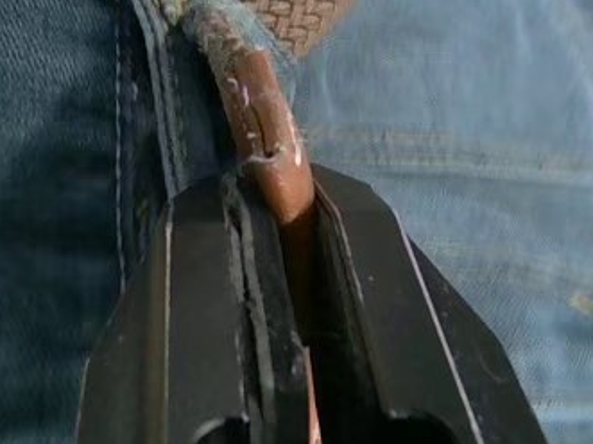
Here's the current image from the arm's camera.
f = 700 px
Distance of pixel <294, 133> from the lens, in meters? Roughly 0.085 meters.
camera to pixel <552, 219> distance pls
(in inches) Maybe 9.0 inches.
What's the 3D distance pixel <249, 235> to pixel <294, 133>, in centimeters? It's about 1.7 centimeters.
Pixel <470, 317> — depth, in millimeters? Approximately 69 millimeters.
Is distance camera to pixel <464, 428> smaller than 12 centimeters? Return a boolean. True
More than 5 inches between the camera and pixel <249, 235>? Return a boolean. False
